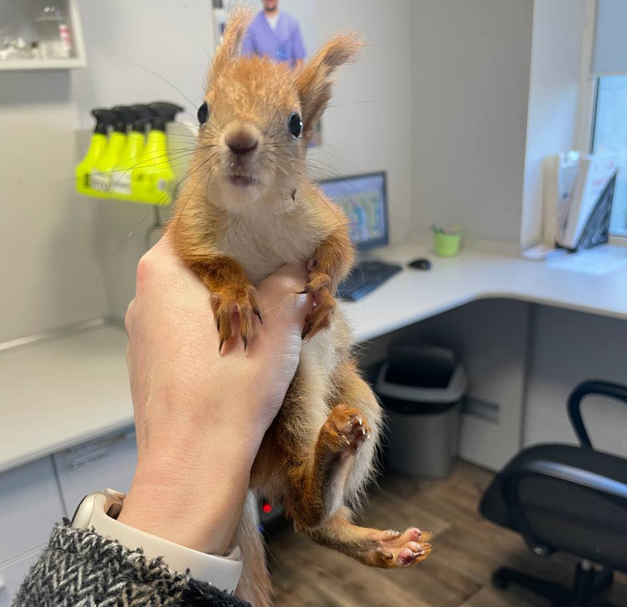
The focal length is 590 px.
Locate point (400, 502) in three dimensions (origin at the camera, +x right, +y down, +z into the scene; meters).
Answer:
(0.38, 0.86, 2.53)

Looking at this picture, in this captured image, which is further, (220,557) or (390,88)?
(390,88)

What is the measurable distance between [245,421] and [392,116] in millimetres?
2384

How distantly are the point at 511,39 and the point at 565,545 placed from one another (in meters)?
1.97

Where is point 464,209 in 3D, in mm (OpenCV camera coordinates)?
(727, -452, 2822)

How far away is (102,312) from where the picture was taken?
2068 millimetres

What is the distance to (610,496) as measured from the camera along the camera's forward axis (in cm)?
139

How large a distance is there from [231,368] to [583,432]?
63.2 inches

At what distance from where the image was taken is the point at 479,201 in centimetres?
275

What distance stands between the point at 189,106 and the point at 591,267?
5.66 feet

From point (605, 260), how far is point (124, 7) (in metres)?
2.11

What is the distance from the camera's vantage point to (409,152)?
298 cm

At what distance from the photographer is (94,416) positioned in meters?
1.36

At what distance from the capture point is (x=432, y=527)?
2367 mm

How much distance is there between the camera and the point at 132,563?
533mm

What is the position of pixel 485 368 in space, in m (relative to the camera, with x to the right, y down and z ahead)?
(0.81, 0.30, 2.75)

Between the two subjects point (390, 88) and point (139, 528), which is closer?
point (139, 528)

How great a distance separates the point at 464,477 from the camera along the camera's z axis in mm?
2748

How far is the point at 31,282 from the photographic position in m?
1.88

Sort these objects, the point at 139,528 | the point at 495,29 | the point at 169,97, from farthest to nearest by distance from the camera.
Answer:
the point at 495,29 → the point at 169,97 → the point at 139,528

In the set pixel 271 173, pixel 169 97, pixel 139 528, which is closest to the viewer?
pixel 139 528

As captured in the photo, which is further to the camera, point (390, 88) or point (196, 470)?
point (390, 88)

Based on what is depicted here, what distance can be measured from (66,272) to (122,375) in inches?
22.1
